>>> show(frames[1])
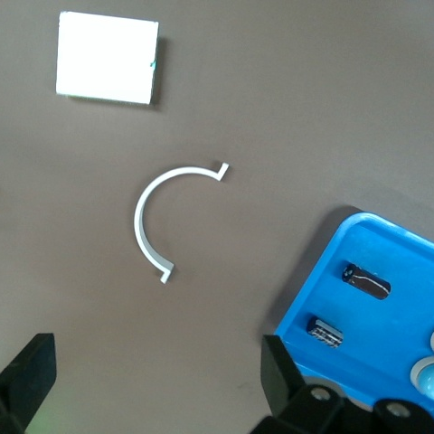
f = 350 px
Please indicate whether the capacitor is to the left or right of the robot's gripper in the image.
Right.
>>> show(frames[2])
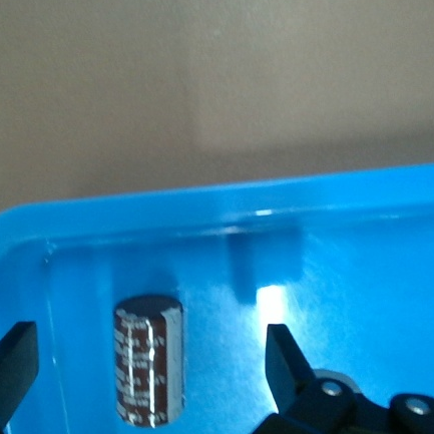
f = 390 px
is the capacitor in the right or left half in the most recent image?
Left.
